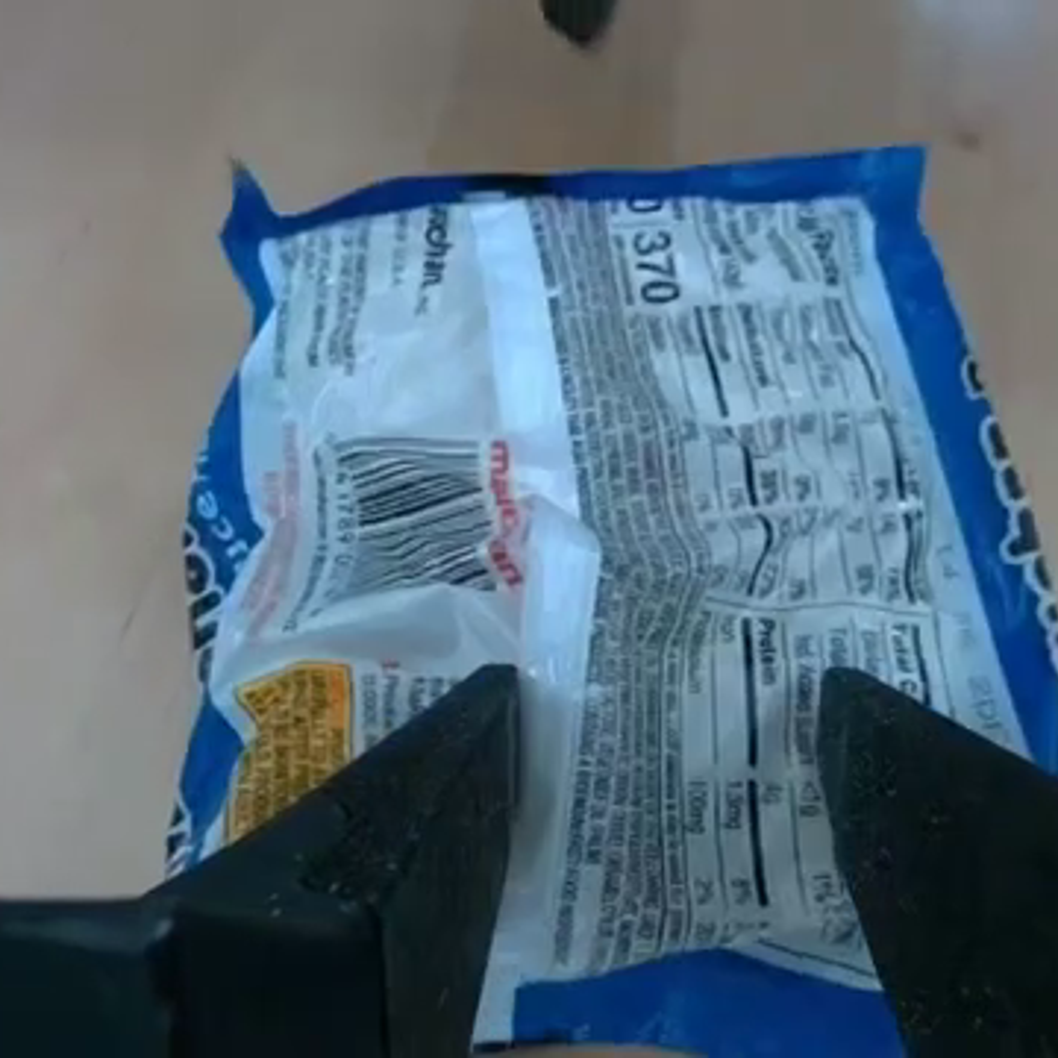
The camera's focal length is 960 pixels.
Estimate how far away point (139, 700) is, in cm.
14.0
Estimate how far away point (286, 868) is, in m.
0.06
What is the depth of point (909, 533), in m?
0.13
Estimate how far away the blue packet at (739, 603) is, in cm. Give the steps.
True span ≈ 11.6 cm
Endpoints: (192, 603), (1053, 603)
Span in pixels = 1053 - 192 = 861 px
Distance from the camera = focal length · true span / span in pixels = 960 · 11.6 / 861 = 12.9 cm
